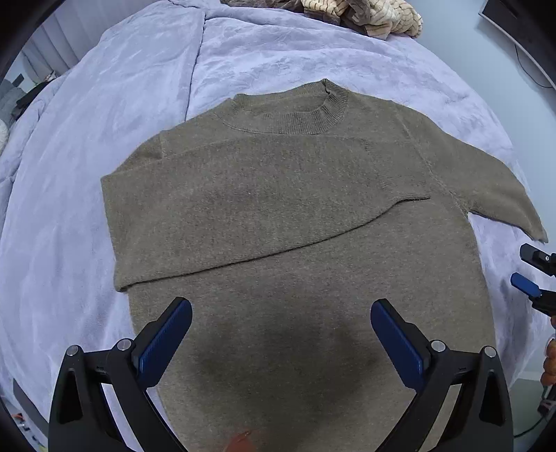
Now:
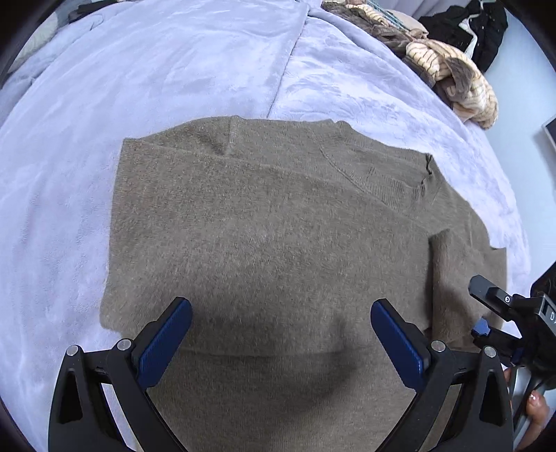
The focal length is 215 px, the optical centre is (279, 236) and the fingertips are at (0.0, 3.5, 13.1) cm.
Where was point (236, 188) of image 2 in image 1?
[172, 173]
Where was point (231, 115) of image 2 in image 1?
[159, 132]
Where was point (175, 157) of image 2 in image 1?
[133, 173]
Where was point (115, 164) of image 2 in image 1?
[101, 196]
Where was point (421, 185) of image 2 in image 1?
[321, 106]
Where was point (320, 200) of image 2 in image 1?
[224, 154]
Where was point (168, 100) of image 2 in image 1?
[119, 142]
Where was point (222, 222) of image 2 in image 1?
[169, 196]
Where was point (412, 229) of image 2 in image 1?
[320, 141]
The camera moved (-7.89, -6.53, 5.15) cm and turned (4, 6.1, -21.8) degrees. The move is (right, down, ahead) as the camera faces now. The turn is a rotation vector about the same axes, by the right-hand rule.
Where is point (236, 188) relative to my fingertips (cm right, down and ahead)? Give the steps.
Same point in image 1: (172, 173)
Lens distortion: too large to triangulate
Estimated depth ~ 15.5 cm
Right of the camera ~ -3.2 cm
Down from the camera ~ -3.6 cm
From the fingertips = (right, down, depth) - fingertips = (-3.2, -3.6, 15.5) - (0.0, 3.5, 13.1) = (-3.2, -7.1, 2.4) cm
If I closed now, would that point be between the fingertips? no
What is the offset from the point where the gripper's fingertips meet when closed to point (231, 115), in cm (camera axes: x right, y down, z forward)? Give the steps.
Same point in image 1: (159, 132)
Lens distortion: too large to triangulate
Estimated depth ~ 17.9 cm
Right of the camera ~ -4.6 cm
Down from the camera ~ -11.6 cm
From the fingertips = (right, down, depth) - fingertips = (-4.6, -11.6, 17.9) - (0.0, 3.5, 13.1) = (-4.6, -15.1, 4.8) cm
If I closed now, would that point be between the fingertips? no
